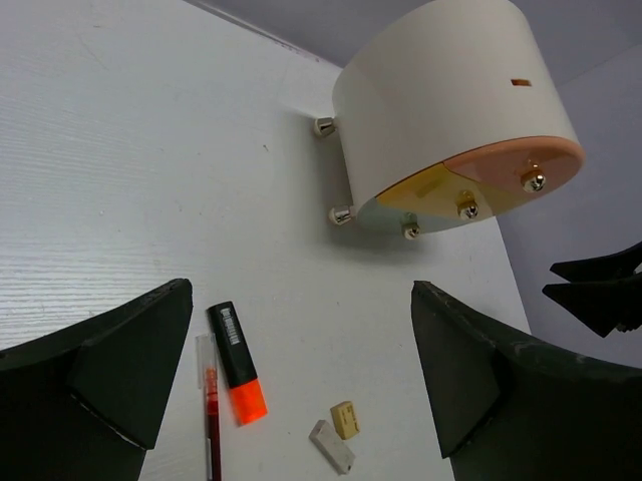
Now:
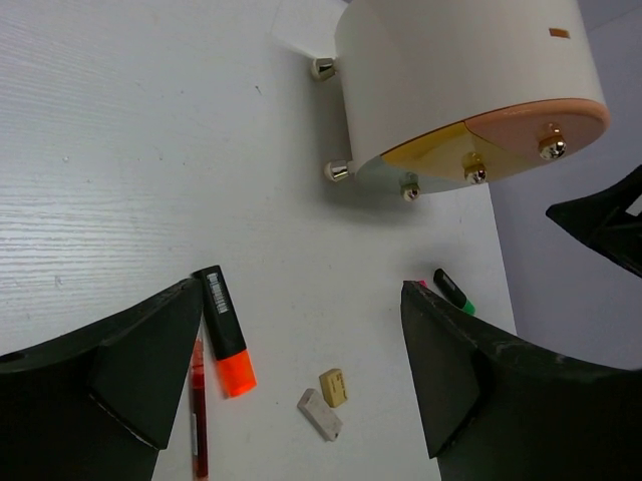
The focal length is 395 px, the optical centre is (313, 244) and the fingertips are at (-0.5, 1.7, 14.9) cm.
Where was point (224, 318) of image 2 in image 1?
[236, 349]
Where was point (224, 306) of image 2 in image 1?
[236, 338]
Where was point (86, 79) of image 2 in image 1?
[119, 148]
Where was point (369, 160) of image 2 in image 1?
[366, 203]
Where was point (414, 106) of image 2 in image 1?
[401, 152]
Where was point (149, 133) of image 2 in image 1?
[171, 189]
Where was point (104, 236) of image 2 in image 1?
[131, 277]
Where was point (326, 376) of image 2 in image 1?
[337, 408]
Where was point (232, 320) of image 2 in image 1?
[243, 350]
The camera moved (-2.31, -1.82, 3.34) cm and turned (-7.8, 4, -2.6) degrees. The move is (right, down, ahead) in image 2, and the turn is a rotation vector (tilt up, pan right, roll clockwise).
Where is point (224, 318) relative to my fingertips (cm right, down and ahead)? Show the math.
In image 1: (236, 349)
Lens distortion: small
Corrected for the turn = (236, 349) rotated by (7.8, -4, 2.6) degrees = (206, 290)
Shift in y = 290 − 318 = -28 px
Pixels from centre = 290 − 244 = 46 px
Depth = (focal length × move down − pixels from centre × move ahead) / shift = (395 × (-1.82) − 46 × 3.34) / (-28) = (-718.9 − 153.64) / (-28) = -872.54 / (-28) = 31.2 cm
Right of the camera = (x − centre x) × depth / focal length = (224 − 313) × 31.2 / 395 = -7.0 cm
Down from the camera = (y − centre y) × depth / focal length = (318 − 244) × 31.2 / 395 = 5.8 cm
Offset = (right, down, depth) − fingertips = (-7.0, 5.8, 31.2) − (-0.5, 1.7, 14.9) = (-6.5, 4.1, 16.3) cm
Would the fingertips close on that exact spot? no
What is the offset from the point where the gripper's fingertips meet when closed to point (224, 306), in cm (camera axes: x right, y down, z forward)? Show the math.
In image 1: (236, 338)
Lens distortion: small
Corrected for the turn = (236, 338) rotated by (7.8, -4, 2.6) degrees = (206, 280)
Shift in y = 280 − 306 = -26 px
Pixels from centre = 280 − 244 = 36 px
Depth = (focal length × move down − pixels from centre × move ahead) / shift = (395 × (-1.82) − 36 × 3.34) / (-26) = (-718.9 − 120.24) / (-26) = -839.14 / (-26) = 32.3 cm
Right of the camera = (x − centre x) × depth / focal length = (224 − 313) × 32.3 / 395 = -7.3 cm
Down from the camera = (y − centre y) × depth / focal length = (306 − 244) × 32.3 / 395 = 5.1 cm
Offset = (right, down, depth) − fingertips = (-7.3, 5.1, 32.3) − (-0.5, 1.7, 14.9) = (-6.8, 3.4, 17.4) cm
Would the fingertips close on that exact spot? no
